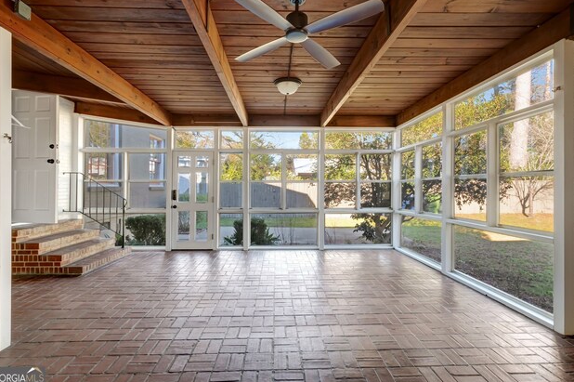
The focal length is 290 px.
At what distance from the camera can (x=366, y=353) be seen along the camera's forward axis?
7.67 ft

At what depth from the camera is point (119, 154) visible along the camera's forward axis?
5969mm

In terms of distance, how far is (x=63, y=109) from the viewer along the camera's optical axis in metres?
5.39

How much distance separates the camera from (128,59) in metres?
3.45

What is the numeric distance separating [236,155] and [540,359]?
5.38 meters

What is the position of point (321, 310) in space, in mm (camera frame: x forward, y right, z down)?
(3102, 371, 1284)

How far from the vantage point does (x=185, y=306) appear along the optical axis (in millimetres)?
3208

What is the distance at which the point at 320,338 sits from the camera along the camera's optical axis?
8.34 feet

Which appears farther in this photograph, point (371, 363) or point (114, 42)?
point (114, 42)

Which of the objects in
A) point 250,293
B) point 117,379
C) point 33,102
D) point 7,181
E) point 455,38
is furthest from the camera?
point 33,102

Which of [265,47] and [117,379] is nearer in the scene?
[117,379]

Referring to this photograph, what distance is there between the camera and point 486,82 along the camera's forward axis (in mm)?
3588

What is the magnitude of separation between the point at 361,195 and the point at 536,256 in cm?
340

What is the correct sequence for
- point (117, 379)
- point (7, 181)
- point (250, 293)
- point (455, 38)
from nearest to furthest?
point (117, 379), point (7, 181), point (455, 38), point (250, 293)

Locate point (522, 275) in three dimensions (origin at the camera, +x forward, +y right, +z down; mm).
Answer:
(3350, 2702, 970)

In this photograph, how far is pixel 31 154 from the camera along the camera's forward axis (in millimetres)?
4857

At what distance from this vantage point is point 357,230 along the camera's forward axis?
21.0 feet

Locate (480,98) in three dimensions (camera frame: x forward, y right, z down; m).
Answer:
(3.87, 2.59, -1.24)

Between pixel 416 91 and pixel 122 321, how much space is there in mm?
5116

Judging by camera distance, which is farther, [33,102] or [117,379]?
[33,102]

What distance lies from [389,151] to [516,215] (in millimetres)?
3198

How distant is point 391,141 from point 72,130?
21.6ft

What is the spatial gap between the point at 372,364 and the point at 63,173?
20.0ft
